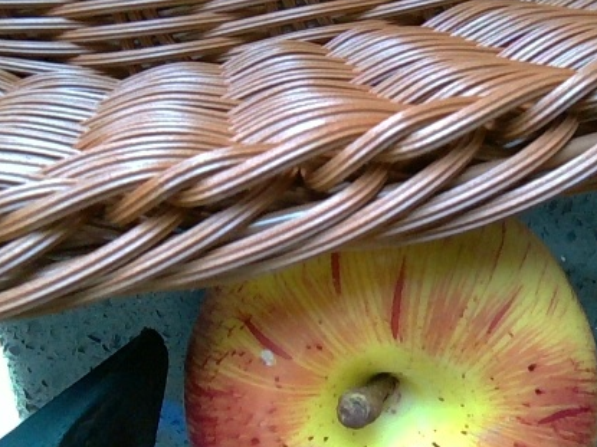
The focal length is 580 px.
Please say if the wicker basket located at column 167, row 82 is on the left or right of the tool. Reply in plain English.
The lateral correction needed for the wicker basket located at column 167, row 82 is to the left.
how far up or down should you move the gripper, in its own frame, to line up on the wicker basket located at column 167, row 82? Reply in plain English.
The up/down offset of the wicker basket located at column 167, row 82 from the tool axis, in the end effector's frame, is 3.9 cm up.
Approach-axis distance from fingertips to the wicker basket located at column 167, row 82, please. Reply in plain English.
Depth-wise, along the approach, the wicker basket located at column 167, row 82 lies in front of the fingers by 3.1 cm.
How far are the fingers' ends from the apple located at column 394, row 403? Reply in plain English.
The Euclidean distance from the gripper fingertips to the apple located at column 394, row 403 is 0.9 cm.
